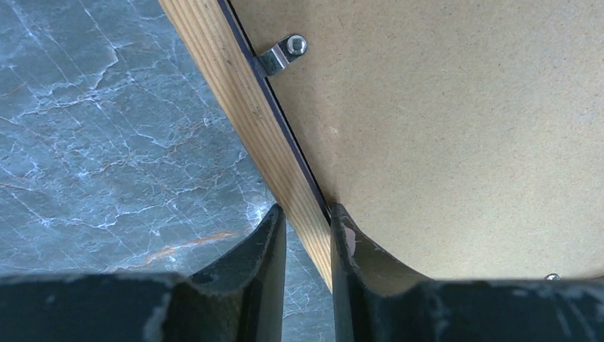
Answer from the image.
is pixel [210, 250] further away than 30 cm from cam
No.

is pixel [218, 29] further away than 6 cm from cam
Yes.

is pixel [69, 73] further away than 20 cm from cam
No.

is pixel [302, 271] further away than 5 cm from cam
Yes.

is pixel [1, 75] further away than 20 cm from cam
No.

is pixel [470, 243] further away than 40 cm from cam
No.

